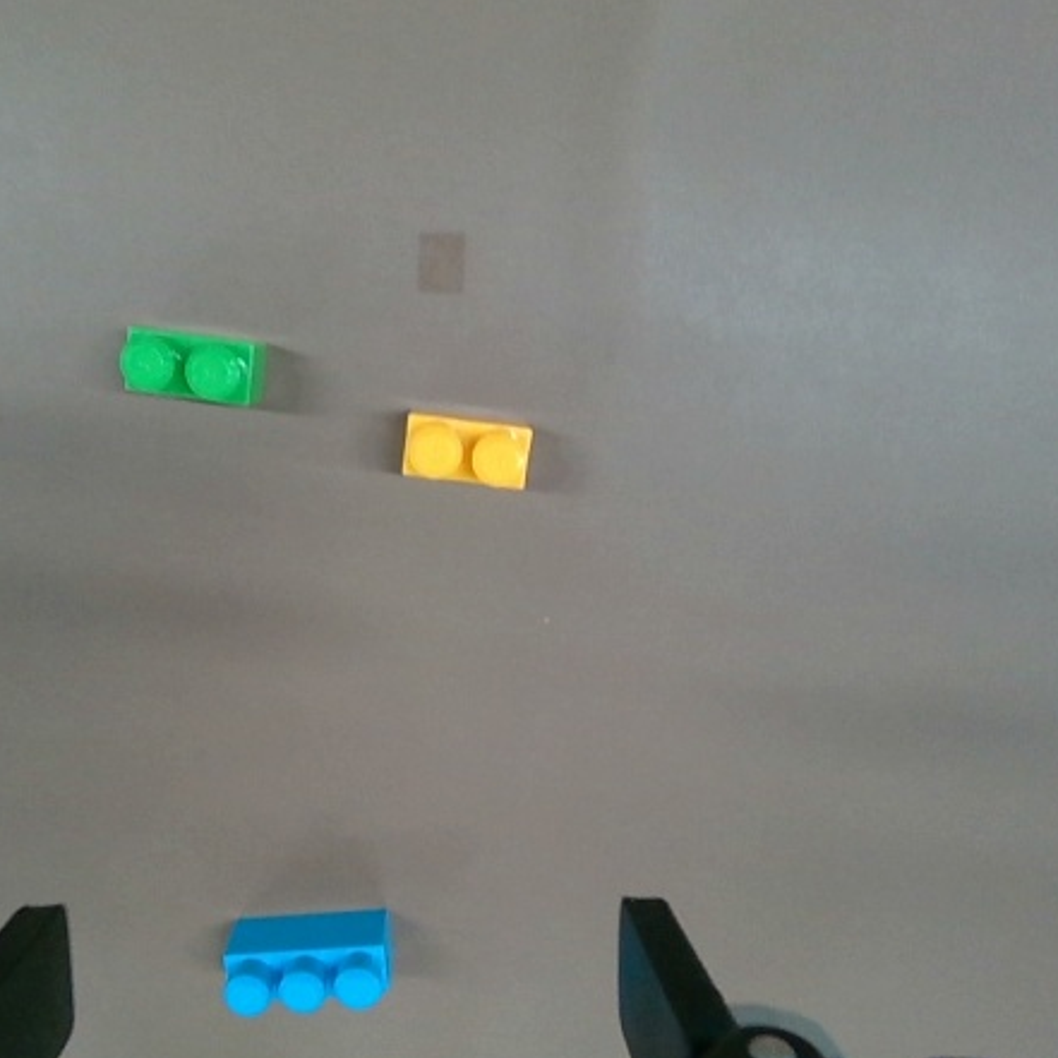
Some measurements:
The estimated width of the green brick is 3.2 centimeters.
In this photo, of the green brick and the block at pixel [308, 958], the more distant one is the block.
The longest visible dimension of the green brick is 6.9 centimeters.
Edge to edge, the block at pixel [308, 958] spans 5.5 centimeters.
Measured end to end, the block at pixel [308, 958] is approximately 9.5 centimeters.
